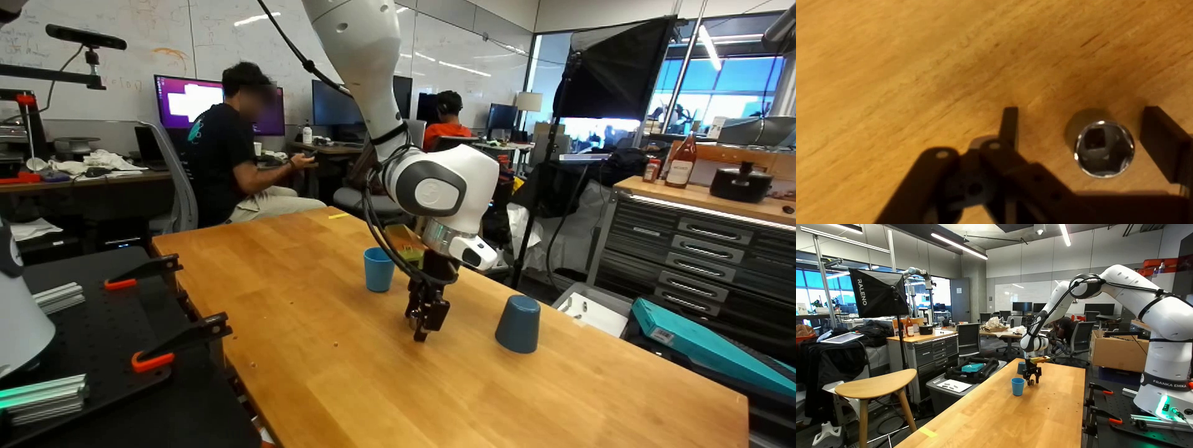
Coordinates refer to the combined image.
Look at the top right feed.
The camera's distance to the socket at x=1104, y=149 comes out to 0.146 m.
Side to side, the width of the socket at x=1104, y=149 is about 0.034 m.
